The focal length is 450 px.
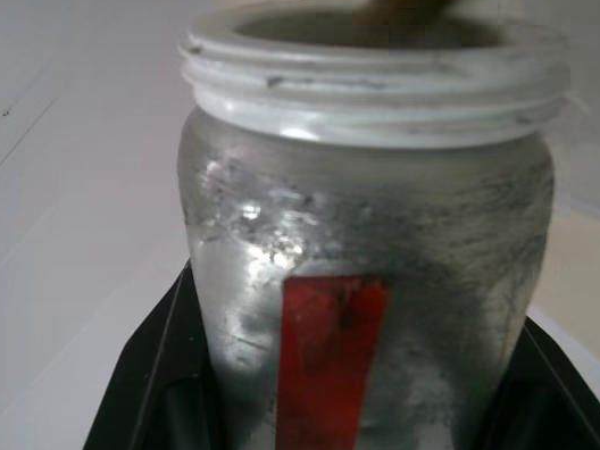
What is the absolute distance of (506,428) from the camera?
0.214 ft

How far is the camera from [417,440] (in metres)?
0.06

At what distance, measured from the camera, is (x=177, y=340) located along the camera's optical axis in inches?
2.48

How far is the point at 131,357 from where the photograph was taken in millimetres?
61

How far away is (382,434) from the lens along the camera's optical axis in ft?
0.20

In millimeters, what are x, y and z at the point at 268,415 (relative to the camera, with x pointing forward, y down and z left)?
(60, 26, 4)

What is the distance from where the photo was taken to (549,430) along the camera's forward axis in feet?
0.21

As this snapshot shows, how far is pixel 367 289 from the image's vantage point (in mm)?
55

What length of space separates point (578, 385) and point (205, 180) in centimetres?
5.8

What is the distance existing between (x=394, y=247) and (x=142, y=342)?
3.8cm

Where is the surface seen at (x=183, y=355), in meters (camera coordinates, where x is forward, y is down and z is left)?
(0.061, 0.018, 0.016)

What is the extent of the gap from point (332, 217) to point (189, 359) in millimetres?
28

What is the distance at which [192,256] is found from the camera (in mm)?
60

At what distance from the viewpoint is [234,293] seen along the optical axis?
0.183 ft

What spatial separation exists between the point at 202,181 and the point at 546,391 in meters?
0.05

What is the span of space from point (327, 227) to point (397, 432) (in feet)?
0.10

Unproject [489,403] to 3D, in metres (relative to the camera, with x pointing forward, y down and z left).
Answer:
(0.064, 0.025, -0.027)

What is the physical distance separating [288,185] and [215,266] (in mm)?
14
